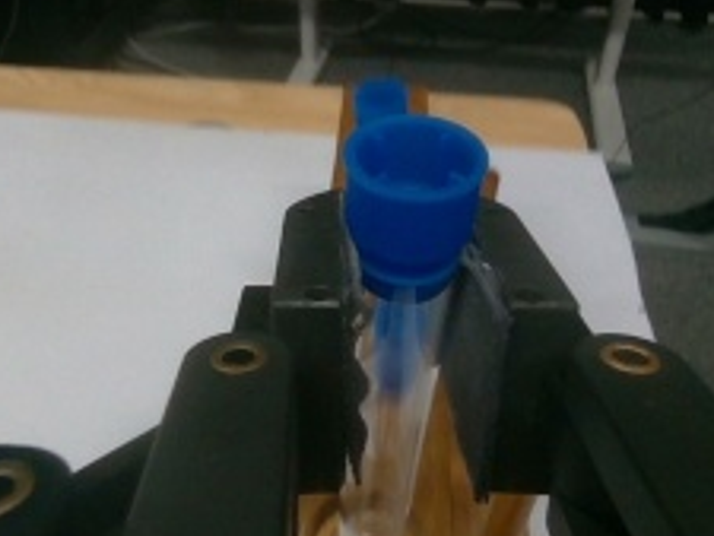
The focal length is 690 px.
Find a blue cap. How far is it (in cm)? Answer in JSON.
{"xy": [417, 160], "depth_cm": 8.6}
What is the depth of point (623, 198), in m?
1.407
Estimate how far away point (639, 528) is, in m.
0.053
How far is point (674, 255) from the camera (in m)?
1.265
